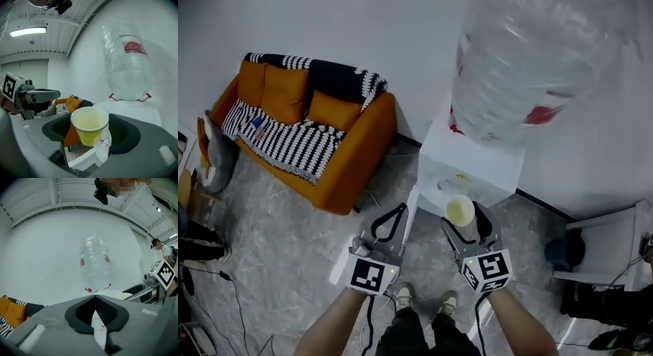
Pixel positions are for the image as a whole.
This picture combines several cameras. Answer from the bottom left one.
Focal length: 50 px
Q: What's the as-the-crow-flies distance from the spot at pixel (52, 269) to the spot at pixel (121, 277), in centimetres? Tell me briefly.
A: About 99.3 cm apart.
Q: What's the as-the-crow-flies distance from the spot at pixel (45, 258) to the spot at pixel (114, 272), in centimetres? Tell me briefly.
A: About 102.3 cm apart.
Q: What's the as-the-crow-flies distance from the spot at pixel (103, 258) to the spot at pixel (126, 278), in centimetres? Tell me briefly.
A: About 69.1 cm apart.
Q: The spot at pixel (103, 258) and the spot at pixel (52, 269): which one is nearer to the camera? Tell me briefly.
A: the spot at pixel (103, 258)
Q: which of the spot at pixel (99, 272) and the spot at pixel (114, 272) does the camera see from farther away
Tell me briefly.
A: The spot at pixel (114, 272) is more distant.
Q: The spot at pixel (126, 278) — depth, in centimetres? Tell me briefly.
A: Estimated at 72.1 cm.
